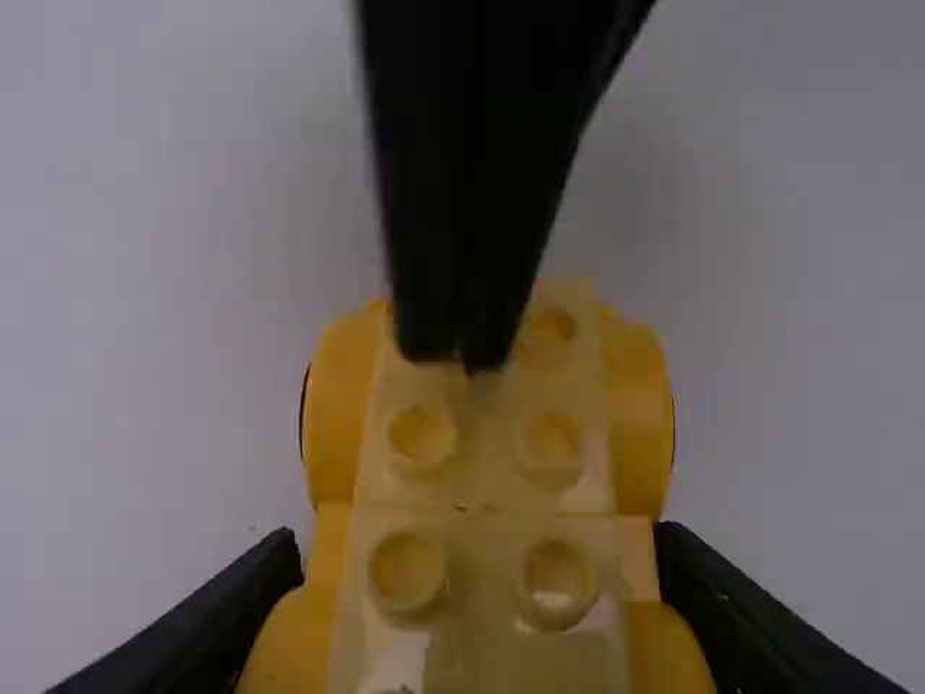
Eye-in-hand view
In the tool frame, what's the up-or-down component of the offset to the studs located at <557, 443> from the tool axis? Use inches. Up 1.3 inches
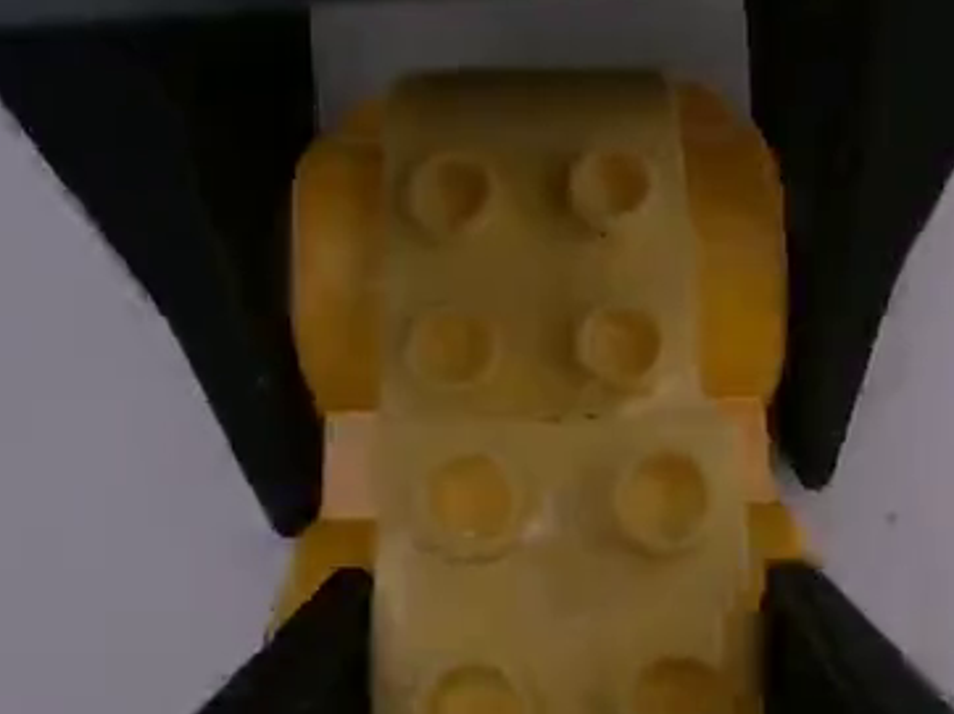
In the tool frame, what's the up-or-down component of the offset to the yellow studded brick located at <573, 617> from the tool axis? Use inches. Up 0.4 inches
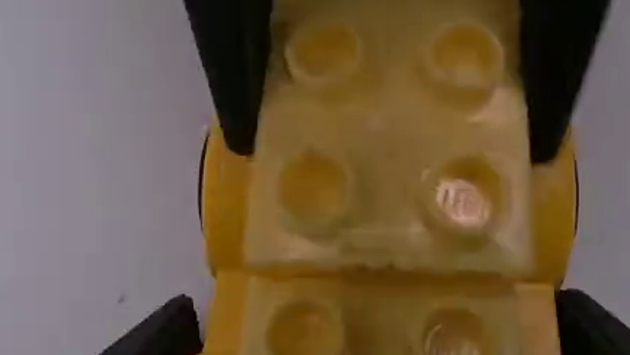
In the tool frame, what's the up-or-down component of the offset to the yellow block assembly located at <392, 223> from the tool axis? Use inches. Up 1.3 inches
